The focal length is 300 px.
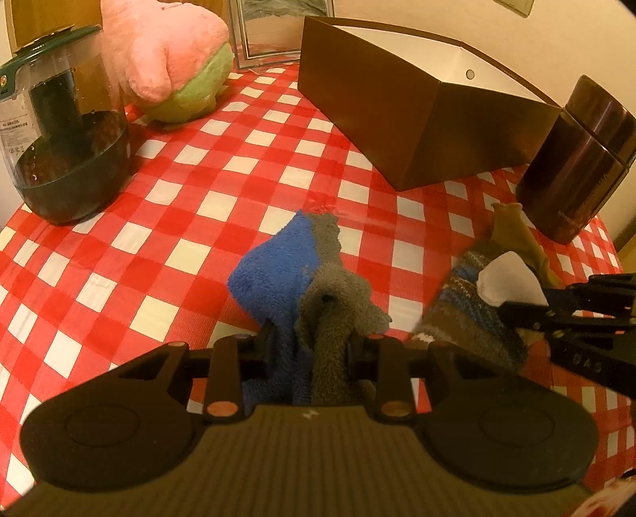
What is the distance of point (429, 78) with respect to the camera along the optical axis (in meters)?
0.189

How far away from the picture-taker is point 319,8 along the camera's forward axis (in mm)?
411

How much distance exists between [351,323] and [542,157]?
32.4cm

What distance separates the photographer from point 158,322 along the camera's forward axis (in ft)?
0.573

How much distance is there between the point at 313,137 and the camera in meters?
0.316

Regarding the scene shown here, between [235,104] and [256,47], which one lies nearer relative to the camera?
[235,104]

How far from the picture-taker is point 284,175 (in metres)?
0.271

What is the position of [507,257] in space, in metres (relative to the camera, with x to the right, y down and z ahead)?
(0.147, 0.002, 0.189)

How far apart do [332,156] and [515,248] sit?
20.4cm

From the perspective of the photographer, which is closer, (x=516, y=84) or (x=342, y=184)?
(x=342, y=184)

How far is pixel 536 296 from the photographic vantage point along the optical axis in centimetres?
16.8

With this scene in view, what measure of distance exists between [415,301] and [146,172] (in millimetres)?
270

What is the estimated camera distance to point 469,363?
0.254 feet

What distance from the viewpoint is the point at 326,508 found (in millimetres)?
34

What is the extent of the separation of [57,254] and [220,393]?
0.767ft

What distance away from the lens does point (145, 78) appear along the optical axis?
20.5cm

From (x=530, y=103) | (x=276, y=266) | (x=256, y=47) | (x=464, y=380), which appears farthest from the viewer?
(x=256, y=47)

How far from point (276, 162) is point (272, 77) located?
233 millimetres

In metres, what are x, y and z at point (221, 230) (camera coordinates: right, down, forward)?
(-0.071, -0.019, 0.226)

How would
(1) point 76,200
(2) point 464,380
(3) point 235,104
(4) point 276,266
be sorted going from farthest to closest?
1. (3) point 235,104
2. (1) point 76,200
3. (4) point 276,266
4. (2) point 464,380

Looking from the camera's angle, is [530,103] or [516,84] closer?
[530,103]

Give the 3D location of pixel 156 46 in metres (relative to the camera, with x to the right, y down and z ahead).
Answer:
(-0.148, -0.199, 0.204)

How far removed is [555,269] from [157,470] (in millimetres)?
369
